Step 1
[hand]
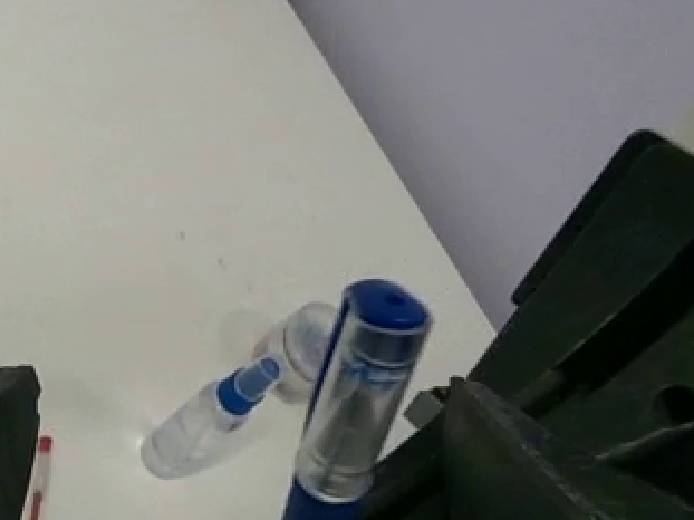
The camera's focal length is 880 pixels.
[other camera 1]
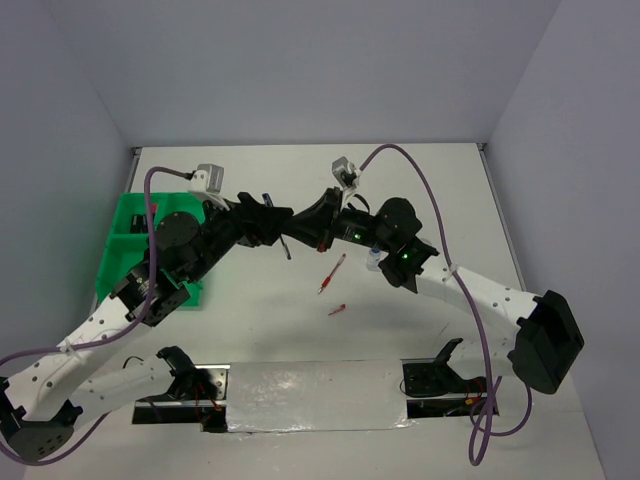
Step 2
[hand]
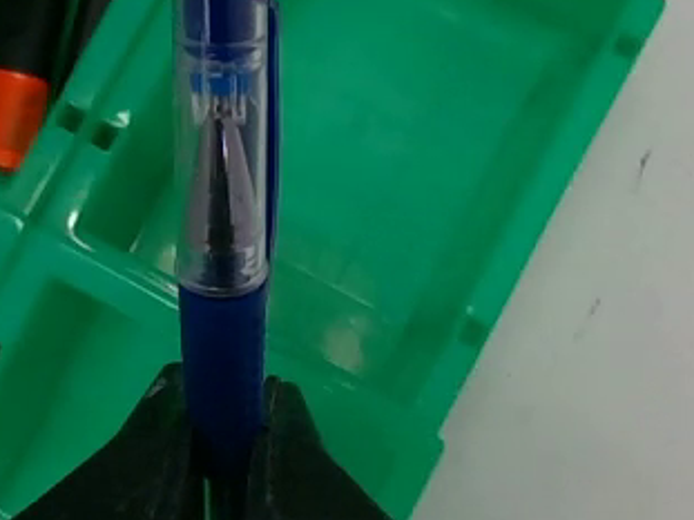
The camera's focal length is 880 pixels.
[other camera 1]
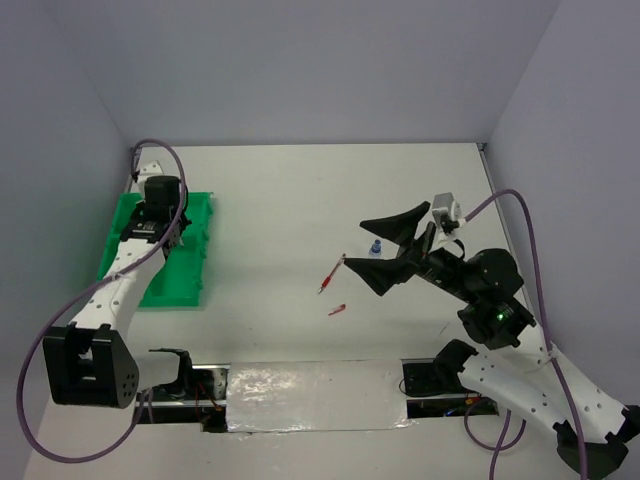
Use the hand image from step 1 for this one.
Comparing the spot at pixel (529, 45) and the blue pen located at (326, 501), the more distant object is the spot at pixel (529, 45).
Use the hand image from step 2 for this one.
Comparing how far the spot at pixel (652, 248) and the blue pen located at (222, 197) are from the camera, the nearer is the blue pen located at (222, 197).
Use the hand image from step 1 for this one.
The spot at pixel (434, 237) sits 0.860 metres from the camera.
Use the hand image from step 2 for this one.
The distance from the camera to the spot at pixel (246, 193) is 0.096 metres.
